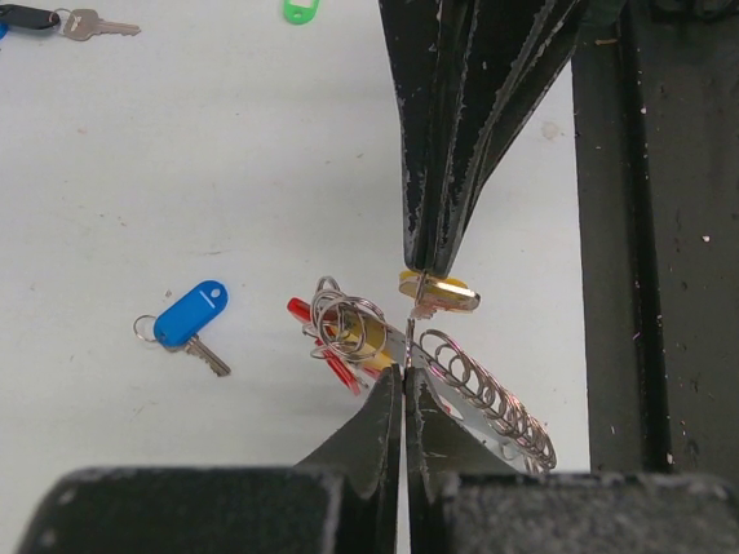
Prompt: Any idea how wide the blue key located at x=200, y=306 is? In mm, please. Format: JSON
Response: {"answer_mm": 22}

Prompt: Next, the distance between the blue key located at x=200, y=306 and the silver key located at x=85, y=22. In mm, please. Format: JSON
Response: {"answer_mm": 233}

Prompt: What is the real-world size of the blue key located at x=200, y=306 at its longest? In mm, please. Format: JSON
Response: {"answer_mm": 48}

